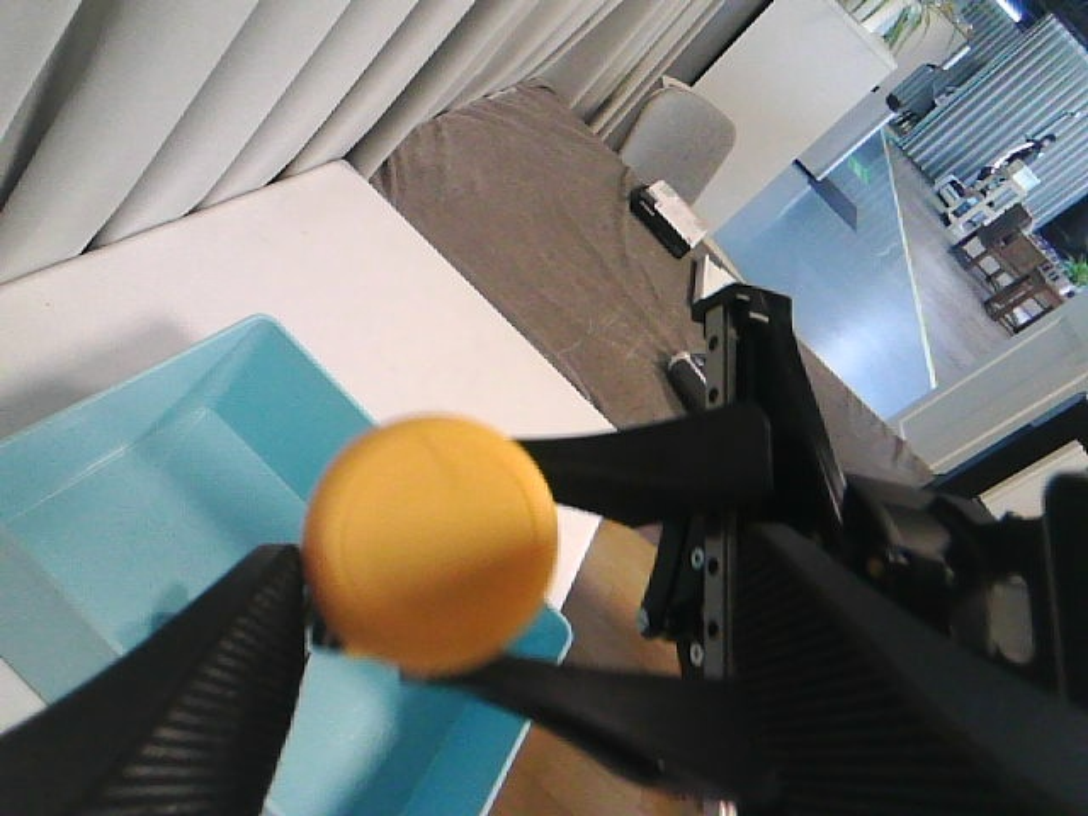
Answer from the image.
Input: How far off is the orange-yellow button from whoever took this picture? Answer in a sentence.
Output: It's 4.8 in away.
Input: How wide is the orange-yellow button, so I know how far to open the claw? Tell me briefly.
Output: Roughly 1.5 in.
